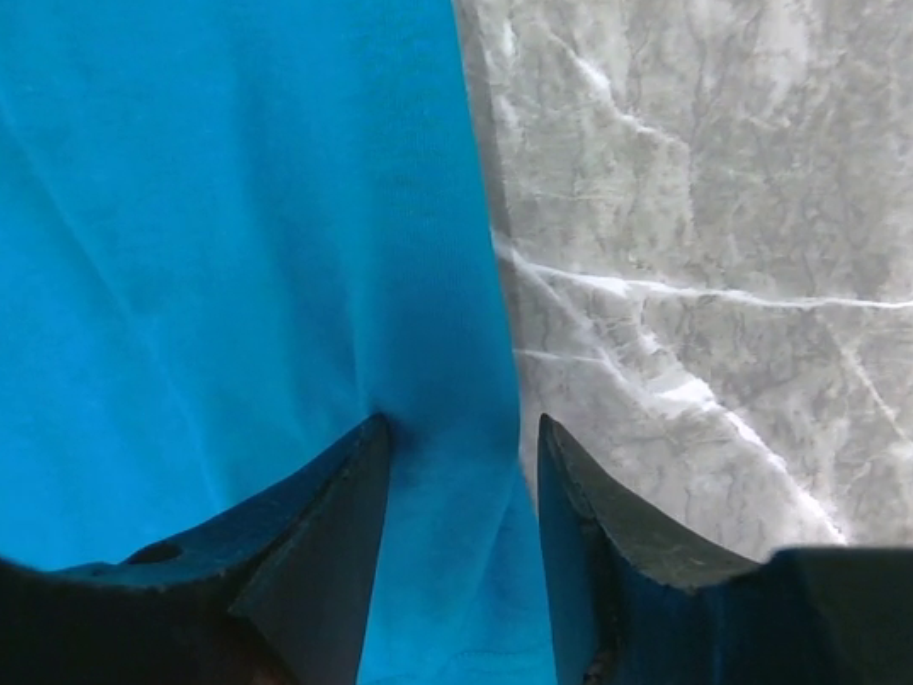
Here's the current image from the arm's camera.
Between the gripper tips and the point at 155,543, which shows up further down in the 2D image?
In the 2D image, the point at 155,543 appears further down.

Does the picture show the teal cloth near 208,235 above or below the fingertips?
In the picture, the teal cloth near 208,235 is above the fingertips.

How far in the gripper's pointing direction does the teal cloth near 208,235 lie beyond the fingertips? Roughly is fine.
Around 2 cm forward.

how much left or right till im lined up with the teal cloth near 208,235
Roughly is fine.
5 cm to the left, more or less.

